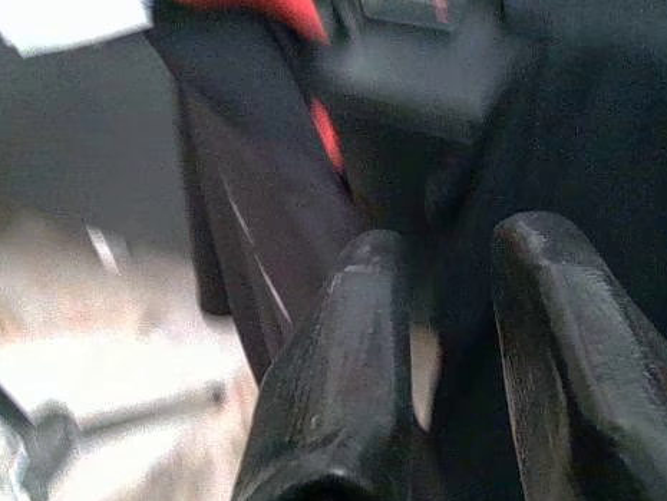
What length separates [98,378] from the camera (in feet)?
3.209

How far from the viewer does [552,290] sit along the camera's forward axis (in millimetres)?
67

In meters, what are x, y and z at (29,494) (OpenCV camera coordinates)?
(-0.273, 0.220, 0.537)

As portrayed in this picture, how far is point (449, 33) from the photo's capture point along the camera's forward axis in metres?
0.607

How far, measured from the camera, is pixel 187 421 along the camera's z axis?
0.923m

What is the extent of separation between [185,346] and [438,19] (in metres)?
0.677

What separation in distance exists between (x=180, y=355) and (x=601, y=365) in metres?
1.003

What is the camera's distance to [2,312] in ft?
3.543

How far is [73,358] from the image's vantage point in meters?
1.008

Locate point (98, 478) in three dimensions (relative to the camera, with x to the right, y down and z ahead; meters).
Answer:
(-0.344, 0.335, 0.870)

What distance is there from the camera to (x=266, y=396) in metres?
0.064

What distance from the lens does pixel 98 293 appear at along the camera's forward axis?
3.616 feet

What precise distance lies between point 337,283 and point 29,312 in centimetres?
114.6

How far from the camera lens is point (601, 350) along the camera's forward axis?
0.193ft

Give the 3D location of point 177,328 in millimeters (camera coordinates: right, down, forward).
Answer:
(-273, 136, 1041)
